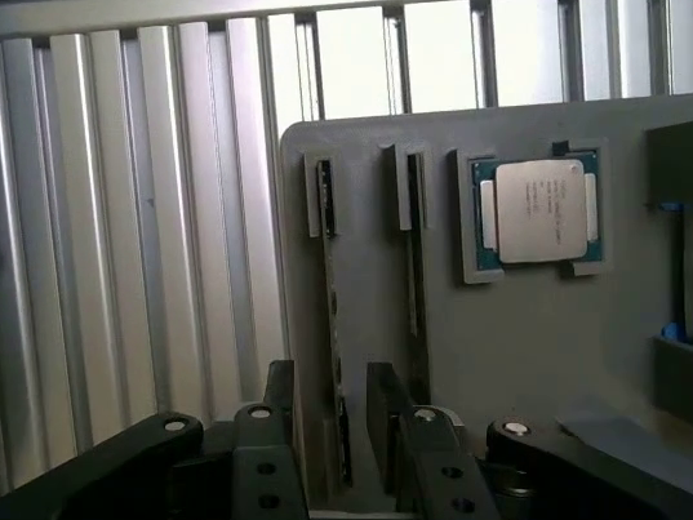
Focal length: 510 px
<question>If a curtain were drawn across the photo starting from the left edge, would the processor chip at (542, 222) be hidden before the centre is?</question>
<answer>No</answer>
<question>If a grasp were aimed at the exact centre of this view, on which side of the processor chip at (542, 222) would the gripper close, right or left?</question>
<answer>Left</answer>
